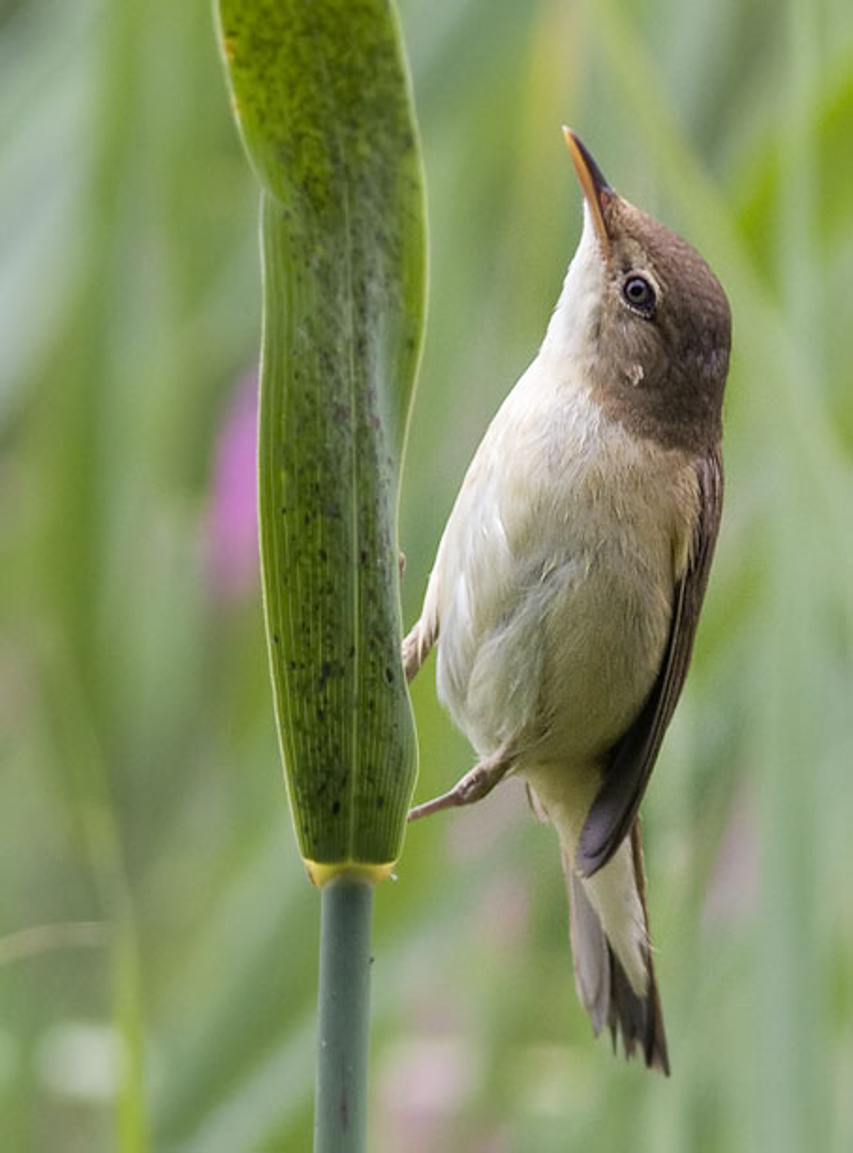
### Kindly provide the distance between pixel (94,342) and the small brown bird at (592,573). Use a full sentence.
The segment joining pixel (94,342) and the small brown bird at (592,573) has a length of 5.4 inches.

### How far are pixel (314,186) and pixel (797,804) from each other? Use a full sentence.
Pixel (314,186) and pixel (797,804) are 5.9 inches apart.

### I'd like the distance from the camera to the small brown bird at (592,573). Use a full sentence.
The picture puts the small brown bird at (592,573) at a depth of 14.6 inches.

